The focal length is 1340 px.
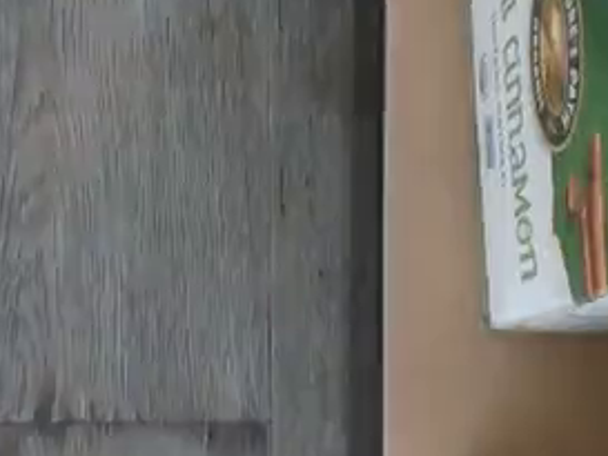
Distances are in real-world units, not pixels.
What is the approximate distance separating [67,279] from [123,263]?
0.021 meters

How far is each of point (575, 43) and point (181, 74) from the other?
20.3cm

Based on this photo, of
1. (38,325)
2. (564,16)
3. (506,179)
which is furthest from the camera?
(38,325)

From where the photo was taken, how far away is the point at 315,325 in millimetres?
486

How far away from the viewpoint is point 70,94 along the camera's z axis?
49.0 centimetres

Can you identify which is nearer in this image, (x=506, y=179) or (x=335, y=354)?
(x=506, y=179)

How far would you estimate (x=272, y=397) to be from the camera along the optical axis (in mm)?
479

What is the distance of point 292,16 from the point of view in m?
0.505

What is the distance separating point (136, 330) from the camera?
0.478m

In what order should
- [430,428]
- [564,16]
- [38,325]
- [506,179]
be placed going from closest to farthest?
[564,16] < [506,179] < [430,428] < [38,325]

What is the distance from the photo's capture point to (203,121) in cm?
49.4

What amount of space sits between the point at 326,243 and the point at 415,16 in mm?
100

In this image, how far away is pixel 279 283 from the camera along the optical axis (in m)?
0.487

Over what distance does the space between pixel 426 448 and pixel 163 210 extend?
0.139 meters

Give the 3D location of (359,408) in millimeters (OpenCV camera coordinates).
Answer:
(19, 61, 457)

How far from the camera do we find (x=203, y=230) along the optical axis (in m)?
0.487

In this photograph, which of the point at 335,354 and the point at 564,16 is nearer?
the point at 564,16

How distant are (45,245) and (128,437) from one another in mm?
75

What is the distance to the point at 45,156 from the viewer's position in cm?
48.5

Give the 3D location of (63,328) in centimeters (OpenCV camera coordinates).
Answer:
(-8.6, 3.6, 47.5)

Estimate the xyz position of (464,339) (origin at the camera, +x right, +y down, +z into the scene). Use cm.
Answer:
(4.8, 3.4, 41.2)
